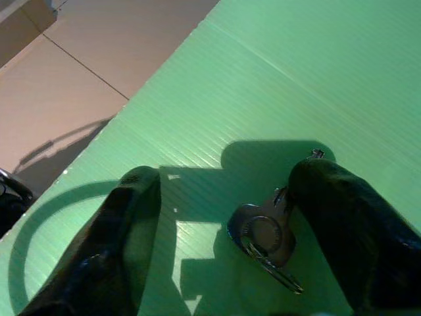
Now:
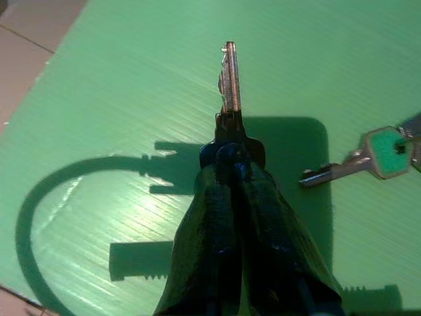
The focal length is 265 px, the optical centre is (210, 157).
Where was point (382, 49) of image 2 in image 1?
out of view
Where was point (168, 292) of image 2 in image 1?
on the gripper
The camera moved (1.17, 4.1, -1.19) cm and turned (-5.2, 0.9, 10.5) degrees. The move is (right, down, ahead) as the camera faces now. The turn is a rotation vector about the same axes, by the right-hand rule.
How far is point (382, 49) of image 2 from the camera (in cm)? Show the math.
In image 1: out of view, so can't triangulate
Depth by eye ≈ 11.6 cm
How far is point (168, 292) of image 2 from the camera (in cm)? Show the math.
In image 1: it moves with the camera, so can't triangulate
Depth by eye ≈ 5.5 cm
